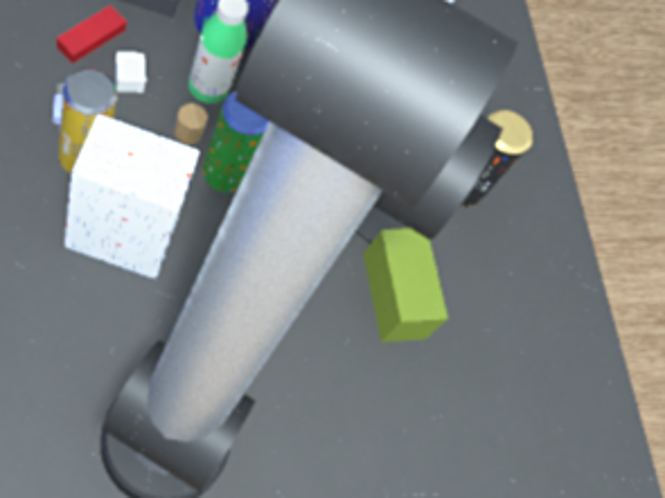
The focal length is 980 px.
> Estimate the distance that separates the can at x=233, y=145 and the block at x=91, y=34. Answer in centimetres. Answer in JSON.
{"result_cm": 25.0}
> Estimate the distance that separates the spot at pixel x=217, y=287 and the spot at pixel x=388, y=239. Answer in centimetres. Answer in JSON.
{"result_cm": 44.5}
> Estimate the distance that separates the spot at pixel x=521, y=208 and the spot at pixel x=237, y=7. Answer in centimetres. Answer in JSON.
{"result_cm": 42.2}
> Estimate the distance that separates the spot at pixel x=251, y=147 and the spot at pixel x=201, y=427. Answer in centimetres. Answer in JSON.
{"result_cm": 32.8}
